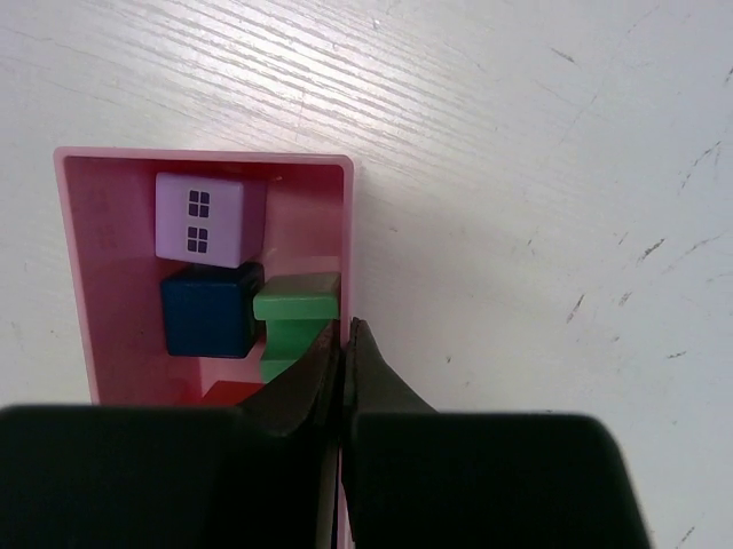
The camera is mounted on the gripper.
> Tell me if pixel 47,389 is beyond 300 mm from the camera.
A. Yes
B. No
B
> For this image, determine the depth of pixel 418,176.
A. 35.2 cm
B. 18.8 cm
B
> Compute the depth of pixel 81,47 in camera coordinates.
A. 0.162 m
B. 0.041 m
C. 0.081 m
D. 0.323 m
A
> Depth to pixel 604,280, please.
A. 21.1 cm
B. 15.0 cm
A
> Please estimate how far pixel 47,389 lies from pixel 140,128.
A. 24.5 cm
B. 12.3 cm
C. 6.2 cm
B
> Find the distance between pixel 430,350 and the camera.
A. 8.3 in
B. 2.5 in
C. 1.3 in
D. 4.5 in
A
